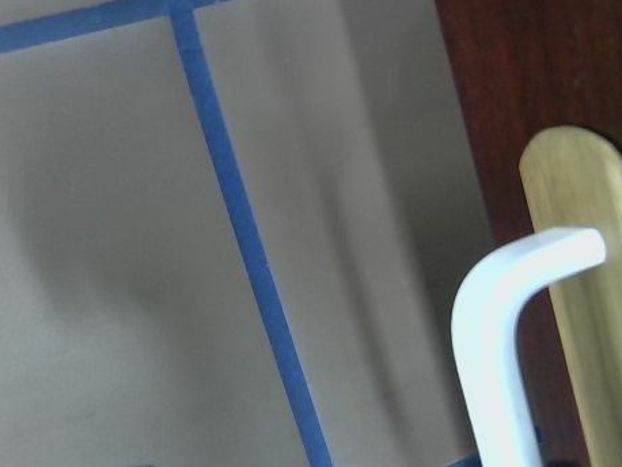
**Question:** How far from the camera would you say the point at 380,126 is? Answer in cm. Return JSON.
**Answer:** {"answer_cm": 28.5}

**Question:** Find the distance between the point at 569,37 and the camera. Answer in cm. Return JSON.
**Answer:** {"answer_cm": 13.1}

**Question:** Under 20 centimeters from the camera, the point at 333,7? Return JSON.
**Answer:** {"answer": false}

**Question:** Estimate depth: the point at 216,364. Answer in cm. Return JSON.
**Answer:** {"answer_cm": 26.8}

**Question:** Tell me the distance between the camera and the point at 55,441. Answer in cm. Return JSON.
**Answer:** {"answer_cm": 25.1}

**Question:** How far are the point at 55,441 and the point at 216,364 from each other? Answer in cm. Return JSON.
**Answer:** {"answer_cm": 7.2}

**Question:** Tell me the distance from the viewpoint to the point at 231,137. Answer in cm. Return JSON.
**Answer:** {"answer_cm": 26.7}

